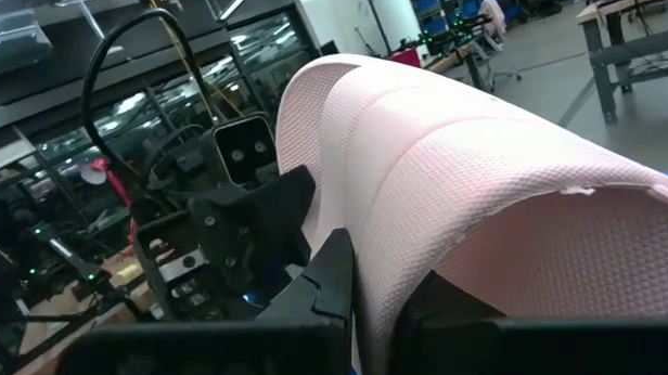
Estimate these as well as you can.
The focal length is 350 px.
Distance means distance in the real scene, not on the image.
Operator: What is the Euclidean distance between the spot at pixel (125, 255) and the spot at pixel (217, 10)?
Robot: 4.000 m.
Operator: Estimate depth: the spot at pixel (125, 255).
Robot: 1.649 m.
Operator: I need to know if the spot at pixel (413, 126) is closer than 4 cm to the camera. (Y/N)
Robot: N.
